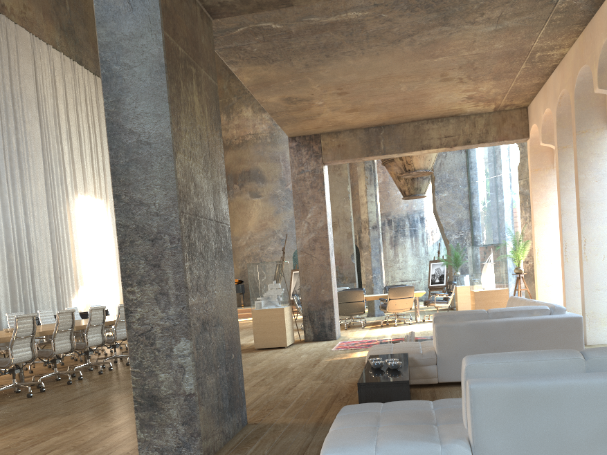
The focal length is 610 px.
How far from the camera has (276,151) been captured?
25.9 m

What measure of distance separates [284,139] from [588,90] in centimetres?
1856

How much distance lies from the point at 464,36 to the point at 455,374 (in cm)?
408

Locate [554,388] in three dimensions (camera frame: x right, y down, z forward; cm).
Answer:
(108, 69, 255)

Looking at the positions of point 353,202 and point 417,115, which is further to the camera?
point 353,202

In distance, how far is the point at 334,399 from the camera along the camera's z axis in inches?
220

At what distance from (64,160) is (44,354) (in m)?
11.7

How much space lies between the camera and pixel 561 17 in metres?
7.30

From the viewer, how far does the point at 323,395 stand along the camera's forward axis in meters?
5.84

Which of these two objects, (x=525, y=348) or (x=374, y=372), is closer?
(x=374, y=372)

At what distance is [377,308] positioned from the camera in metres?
17.2

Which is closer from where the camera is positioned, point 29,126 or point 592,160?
point 592,160

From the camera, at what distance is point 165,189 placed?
154 inches

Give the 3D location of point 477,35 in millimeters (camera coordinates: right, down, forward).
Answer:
(2039, -2222, 7604)

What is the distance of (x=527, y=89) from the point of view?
393 inches

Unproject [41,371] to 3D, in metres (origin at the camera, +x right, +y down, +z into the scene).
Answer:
(-4.41, 2.40, 9.94)

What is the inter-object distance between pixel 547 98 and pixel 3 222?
12746 mm

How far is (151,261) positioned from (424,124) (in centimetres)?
834

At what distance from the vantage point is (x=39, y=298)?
53.6 ft

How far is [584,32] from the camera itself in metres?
7.71

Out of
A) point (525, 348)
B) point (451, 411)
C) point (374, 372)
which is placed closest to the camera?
point (451, 411)

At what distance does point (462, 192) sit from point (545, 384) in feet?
50.4

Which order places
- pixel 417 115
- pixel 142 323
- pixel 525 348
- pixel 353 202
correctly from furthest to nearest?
1. pixel 353 202
2. pixel 417 115
3. pixel 525 348
4. pixel 142 323
